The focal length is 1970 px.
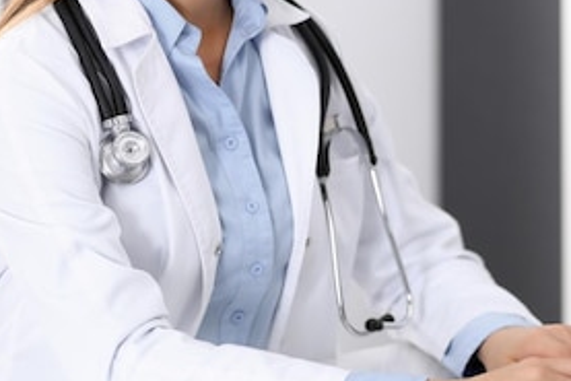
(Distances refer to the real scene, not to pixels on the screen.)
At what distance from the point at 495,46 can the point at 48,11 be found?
1.59 metres

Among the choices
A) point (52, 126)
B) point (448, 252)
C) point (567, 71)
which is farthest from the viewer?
point (567, 71)

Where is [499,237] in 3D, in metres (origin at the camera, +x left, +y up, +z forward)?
(-0.37, -0.08, 3.42)

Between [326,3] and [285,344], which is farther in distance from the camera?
[326,3]

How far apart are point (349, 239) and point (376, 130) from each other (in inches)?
5.1

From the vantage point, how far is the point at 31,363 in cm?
189

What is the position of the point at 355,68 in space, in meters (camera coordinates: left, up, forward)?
(-0.12, 0.20, 3.25)

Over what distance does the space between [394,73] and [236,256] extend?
146 centimetres

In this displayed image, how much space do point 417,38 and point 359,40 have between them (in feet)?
0.54

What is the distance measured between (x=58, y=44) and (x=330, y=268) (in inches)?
15.3

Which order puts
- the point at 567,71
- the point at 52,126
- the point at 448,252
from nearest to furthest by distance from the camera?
the point at 52,126, the point at 448,252, the point at 567,71

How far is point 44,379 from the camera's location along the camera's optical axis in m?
1.88

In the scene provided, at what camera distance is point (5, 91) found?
1800 millimetres

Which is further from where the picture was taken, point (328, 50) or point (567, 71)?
point (567, 71)

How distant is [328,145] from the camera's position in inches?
79.0

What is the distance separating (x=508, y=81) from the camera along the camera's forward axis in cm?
337

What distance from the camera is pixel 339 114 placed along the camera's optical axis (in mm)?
2061

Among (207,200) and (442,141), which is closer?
(207,200)

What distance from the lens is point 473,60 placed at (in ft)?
11.1

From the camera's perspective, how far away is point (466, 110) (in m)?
3.40

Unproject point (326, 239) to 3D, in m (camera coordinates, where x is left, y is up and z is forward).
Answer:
(-0.04, -0.05, 2.03)

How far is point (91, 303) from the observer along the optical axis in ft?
5.53

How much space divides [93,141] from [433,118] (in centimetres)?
168
